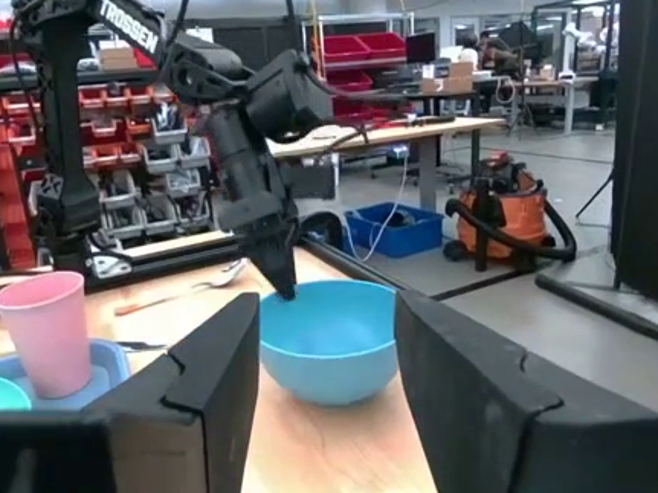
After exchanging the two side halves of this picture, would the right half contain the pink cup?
yes
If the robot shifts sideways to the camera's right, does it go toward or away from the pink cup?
away from
